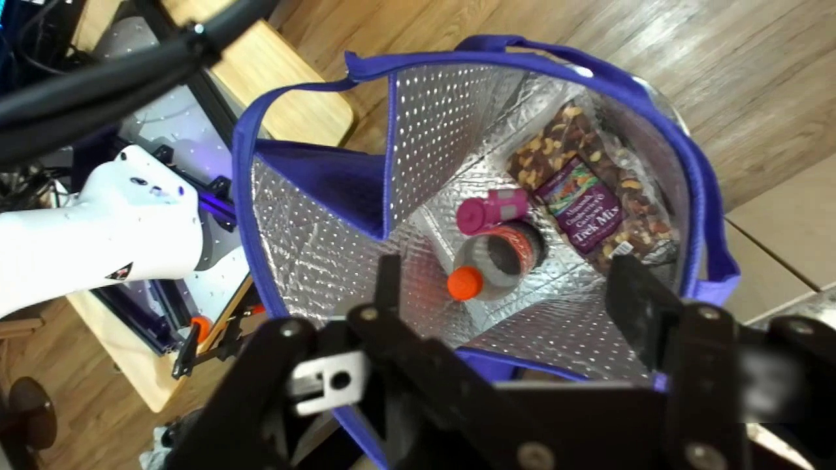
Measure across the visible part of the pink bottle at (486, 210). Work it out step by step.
Real size ≈ 9.5 cm
Edge pixels: (455, 222), (527, 196)
Size in pixels = √((527 - 455)² + (222 - 196)²) = 77 px
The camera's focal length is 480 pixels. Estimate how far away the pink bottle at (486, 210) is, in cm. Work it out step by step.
Distance from the camera = focal length · real size / size in pixels = 480 · 9.5 / 77 = 59.2 cm
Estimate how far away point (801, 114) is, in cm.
101.0
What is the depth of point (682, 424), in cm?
7.6
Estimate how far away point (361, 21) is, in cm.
132.6
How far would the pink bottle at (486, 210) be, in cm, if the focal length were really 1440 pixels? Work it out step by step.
Distance from the camera = focal length · real size / size in pixels = 1440 · 9.5 / 77 = 177.7 cm
